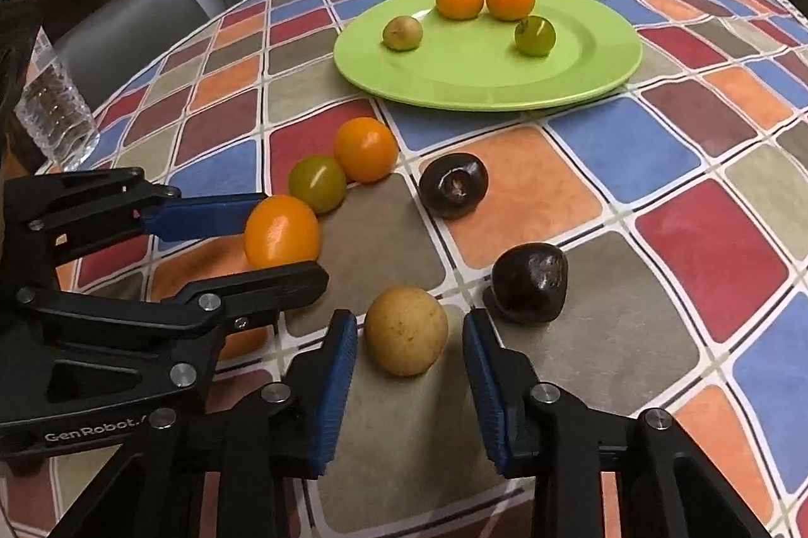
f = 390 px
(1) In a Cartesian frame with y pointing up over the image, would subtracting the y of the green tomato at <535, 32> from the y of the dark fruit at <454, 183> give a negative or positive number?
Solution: Negative
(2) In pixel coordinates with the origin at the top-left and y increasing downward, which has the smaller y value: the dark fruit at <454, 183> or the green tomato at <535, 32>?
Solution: The green tomato
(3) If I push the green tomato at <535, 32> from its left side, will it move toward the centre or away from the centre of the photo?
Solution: Away from the centre
